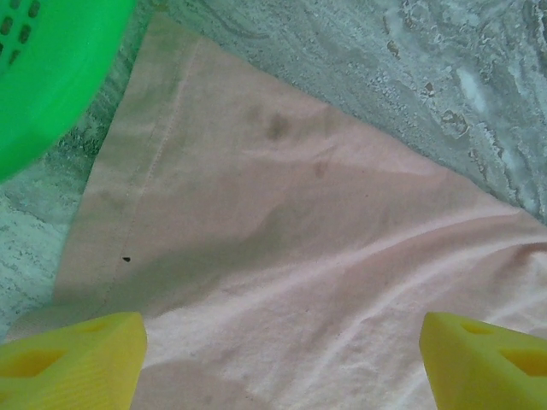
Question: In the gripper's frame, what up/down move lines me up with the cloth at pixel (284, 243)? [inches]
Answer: 1.2 down

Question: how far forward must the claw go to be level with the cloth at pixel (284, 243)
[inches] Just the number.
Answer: 3.7

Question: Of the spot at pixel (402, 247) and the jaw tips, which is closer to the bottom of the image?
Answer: the jaw tips

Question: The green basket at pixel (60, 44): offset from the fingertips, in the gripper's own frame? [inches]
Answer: 2.0 left, 2.8 up, 0.5 forward

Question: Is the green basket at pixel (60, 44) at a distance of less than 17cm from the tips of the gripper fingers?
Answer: yes

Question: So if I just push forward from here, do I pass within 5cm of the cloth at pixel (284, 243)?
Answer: yes

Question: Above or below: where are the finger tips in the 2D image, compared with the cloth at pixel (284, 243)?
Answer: below

